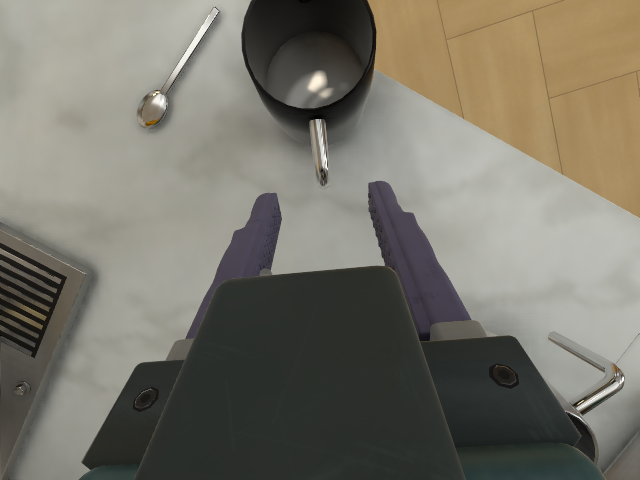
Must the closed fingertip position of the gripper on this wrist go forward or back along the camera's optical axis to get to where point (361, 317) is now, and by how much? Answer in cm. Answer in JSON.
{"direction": "back", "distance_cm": 12.6}

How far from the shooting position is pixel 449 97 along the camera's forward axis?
110.1cm

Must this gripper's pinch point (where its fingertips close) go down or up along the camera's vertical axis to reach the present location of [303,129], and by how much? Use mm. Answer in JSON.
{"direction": "up", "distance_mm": 55}

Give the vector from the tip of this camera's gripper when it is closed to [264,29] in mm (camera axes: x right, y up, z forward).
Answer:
(-38, 117, 32)

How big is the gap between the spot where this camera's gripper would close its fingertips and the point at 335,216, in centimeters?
12.2

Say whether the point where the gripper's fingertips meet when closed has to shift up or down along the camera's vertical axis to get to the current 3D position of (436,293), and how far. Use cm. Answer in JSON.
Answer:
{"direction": "down", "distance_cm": 3.7}

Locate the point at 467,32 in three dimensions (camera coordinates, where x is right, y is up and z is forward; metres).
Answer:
(0.519, 0.730, 1.066)

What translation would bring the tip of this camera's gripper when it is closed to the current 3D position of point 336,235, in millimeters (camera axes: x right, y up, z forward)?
(14, -17, 124)

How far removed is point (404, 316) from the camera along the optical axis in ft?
0.135

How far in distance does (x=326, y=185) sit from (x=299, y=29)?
12.9cm

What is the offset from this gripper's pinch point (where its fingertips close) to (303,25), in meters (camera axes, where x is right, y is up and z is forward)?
(-0.014, 0.138, 0.057)

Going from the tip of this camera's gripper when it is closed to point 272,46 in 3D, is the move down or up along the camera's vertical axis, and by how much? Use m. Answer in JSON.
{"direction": "up", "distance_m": 0.123}

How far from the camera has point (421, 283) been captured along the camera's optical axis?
9.1cm

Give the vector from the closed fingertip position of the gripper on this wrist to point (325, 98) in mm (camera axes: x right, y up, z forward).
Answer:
(2, 92, 75)

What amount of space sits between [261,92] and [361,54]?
3.92 inches

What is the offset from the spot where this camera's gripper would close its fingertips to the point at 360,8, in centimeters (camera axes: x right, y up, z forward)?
(2.1, 11.2, 0.8)

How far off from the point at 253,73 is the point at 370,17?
7.5cm

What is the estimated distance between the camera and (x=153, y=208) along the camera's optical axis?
296 mm

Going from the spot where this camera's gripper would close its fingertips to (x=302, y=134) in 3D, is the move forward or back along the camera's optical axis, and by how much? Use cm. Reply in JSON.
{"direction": "forward", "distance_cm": 5.9}

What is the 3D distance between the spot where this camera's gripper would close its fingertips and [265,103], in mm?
84
